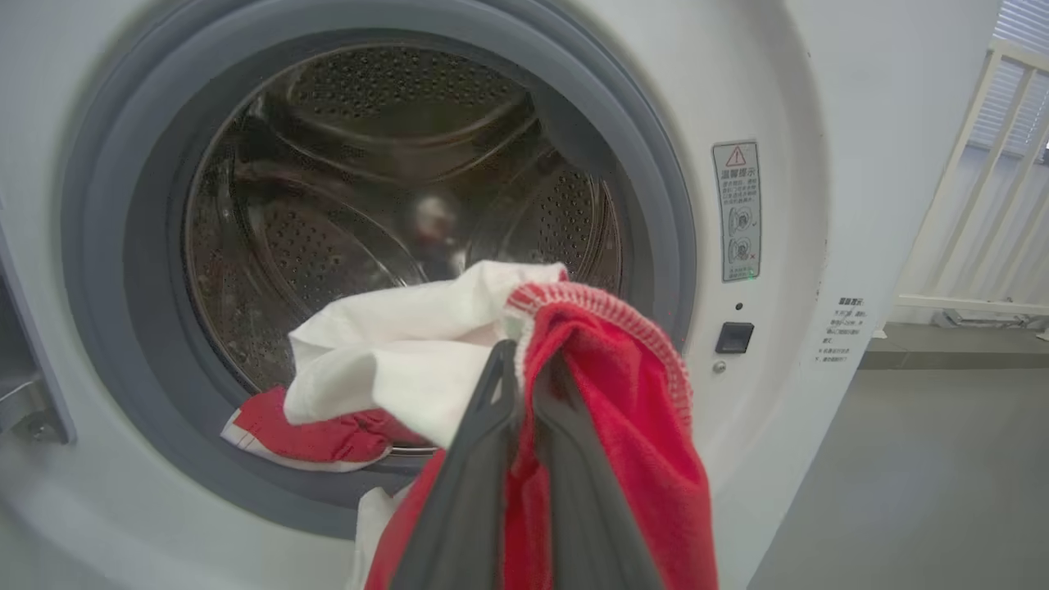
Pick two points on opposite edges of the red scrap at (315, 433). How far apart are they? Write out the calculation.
Actual size ≈ 10.9 cm
Endpoints: (235, 414), (388, 451)
Size in the image = √((388 - 235)² + (451 - 414)²) = 157 px
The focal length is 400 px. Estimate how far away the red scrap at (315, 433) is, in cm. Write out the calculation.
Depth = focal length × actual size / size in the image = 400 × 10.9 / 157 = 27.8 cm
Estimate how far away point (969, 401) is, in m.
1.031
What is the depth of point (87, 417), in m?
0.198
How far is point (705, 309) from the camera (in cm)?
24.1
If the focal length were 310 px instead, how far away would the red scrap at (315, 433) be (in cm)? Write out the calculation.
Depth = focal length × actual size / size in the image = 310 × 10.9 / 157 = 21.5 cm
